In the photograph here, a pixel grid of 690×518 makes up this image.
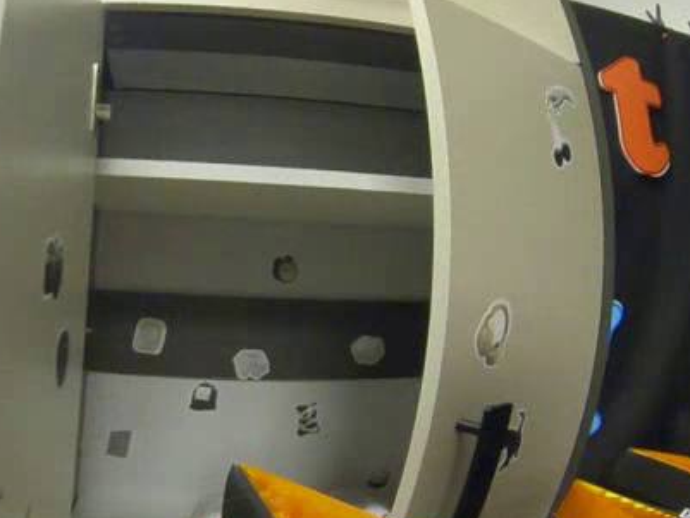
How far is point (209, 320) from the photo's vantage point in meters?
0.678

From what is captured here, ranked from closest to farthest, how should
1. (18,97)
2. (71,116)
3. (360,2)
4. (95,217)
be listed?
(18,97), (71,116), (360,2), (95,217)

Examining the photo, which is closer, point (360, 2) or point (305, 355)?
point (360, 2)

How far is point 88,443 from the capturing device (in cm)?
62.9

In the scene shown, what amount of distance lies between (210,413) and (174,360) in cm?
9.6

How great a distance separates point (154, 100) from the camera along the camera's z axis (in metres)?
0.675

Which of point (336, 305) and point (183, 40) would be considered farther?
point (336, 305)

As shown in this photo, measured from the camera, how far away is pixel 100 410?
634mm

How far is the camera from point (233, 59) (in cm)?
55.5

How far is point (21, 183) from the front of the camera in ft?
0.576

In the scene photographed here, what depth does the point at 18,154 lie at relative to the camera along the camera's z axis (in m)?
0.168

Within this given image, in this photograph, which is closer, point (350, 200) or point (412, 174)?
point (350, 200)

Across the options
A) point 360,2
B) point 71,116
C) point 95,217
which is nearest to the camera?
point 71,116

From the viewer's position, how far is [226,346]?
685mm

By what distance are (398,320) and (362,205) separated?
245mm

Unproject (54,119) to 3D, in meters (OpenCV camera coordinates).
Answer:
(-0.132, -0.076, 0.224)

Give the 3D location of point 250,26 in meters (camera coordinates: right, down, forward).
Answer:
(-0.071, -0.241, 0.466)

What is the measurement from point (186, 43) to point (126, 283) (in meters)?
0.340

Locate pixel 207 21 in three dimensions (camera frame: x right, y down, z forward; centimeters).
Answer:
(-10.7, -24.3, 44.6)

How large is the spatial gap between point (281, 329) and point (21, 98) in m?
0.569

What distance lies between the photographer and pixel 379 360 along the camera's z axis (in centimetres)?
75.4

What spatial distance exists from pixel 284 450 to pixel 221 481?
97 mm

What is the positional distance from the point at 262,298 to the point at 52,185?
1.588 ft
